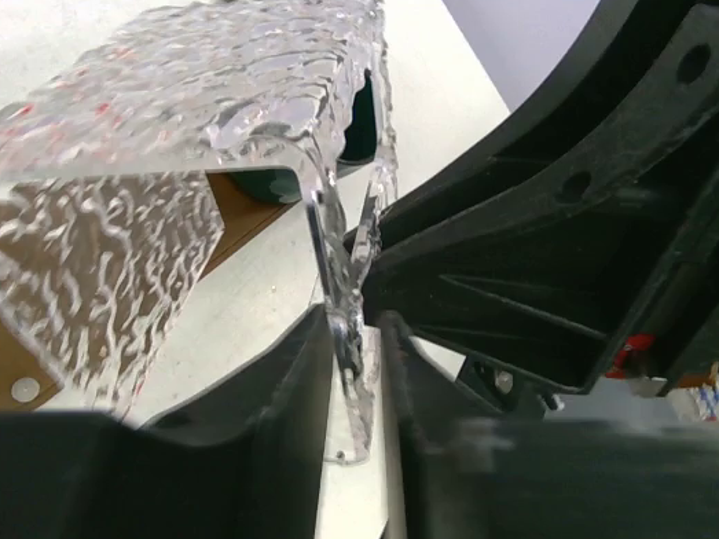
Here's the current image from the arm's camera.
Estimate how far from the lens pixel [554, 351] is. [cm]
15 cm.
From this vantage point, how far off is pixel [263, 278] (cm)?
40 cm.
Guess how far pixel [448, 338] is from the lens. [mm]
153 mm.
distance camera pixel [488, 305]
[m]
0.15 m.
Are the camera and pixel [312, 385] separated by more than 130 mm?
No.
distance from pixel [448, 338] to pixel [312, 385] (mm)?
62 mm.
